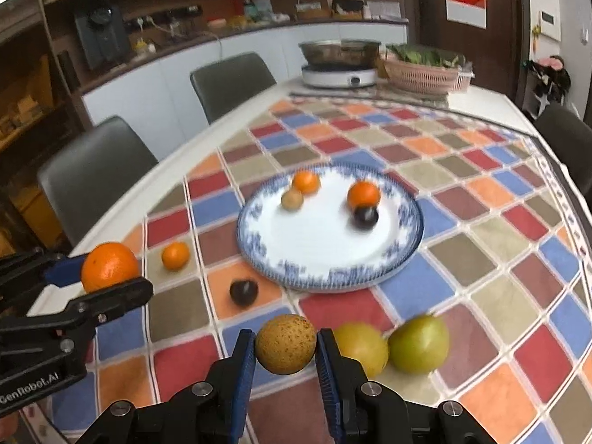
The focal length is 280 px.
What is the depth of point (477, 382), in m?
0.176
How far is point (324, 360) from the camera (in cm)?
9.8
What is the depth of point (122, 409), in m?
0.062
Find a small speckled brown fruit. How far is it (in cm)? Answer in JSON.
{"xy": [286, 343], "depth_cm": 10.7}
